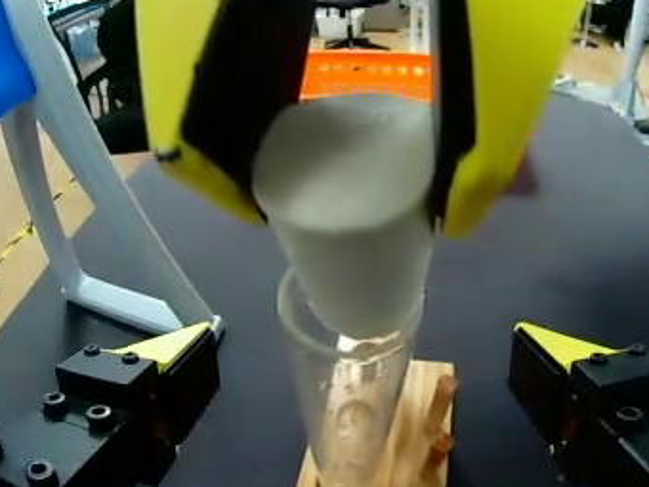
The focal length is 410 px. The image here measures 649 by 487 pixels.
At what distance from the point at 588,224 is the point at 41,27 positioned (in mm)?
469

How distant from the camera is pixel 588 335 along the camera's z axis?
0.853ft

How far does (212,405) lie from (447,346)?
0.169 metres

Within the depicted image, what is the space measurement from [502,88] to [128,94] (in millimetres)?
1332

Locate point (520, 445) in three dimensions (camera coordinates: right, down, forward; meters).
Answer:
(0.118, 0.134, 0.213)

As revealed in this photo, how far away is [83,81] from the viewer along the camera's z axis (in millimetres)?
1129

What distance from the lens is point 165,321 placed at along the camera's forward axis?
0.962ft

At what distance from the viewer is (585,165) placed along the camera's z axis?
0.418m

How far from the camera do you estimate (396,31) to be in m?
3.399

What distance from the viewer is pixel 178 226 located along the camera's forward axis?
395 millimetres

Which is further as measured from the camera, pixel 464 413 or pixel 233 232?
pixel 233 232

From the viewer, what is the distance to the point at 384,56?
1.581ft

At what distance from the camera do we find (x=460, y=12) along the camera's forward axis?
0.201 feet

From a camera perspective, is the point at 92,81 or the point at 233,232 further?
the point at 92,81

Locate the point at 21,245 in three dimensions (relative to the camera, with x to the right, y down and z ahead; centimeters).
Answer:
(-146.1, 7.5, 156.0)

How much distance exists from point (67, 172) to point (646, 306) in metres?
2.512

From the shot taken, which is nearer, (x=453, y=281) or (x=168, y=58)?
(x=168, y=58)

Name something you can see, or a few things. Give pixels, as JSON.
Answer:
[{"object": "whitish stopper", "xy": [338, 232]}]
